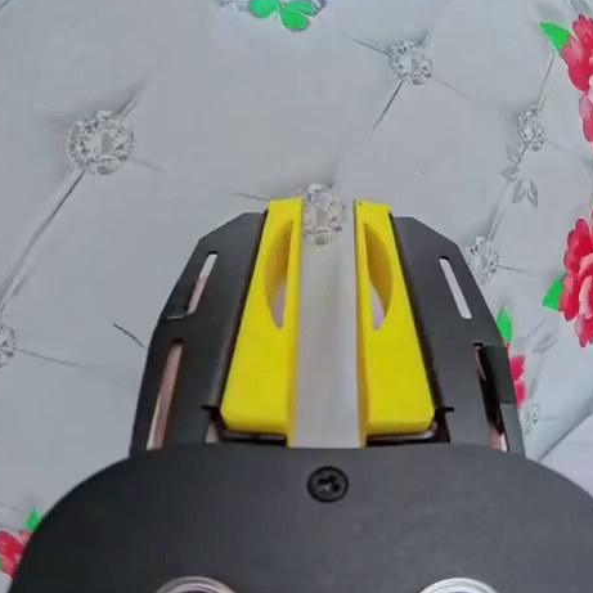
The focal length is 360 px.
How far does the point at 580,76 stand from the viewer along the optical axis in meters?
0.215

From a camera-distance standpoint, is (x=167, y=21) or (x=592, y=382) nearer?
(x=167, y=21)

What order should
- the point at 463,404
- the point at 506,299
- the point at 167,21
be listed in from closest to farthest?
the point at 463,404 < the point at 167,21 < the point at 506,299

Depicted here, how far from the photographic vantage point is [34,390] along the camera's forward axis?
142 mm

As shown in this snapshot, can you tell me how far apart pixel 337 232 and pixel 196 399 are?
0.396 feet

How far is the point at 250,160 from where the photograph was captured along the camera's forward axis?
0.512 feet

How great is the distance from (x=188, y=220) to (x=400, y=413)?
120 mm

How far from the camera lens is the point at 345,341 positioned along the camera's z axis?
178mm

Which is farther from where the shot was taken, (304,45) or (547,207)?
(547,207)

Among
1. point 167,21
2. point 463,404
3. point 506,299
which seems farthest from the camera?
point 506,299

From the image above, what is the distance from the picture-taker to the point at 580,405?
237 mm

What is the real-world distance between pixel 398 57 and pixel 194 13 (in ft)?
0.383

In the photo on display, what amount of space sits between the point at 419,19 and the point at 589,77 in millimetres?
205

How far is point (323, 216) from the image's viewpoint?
0.171 meters

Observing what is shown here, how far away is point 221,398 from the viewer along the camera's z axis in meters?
0.073

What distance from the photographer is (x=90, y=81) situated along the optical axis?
12.8 cm

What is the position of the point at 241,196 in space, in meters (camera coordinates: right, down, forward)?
(-0.025, -0.044, 0.157)

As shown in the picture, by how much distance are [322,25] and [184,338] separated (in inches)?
6.79

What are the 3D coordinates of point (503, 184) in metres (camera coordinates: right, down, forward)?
(0.134, -0.067, 0.200)

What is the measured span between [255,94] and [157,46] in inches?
2.09

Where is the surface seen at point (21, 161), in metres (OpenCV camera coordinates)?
(-0.123, -0.050, 0.125)

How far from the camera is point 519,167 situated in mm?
203
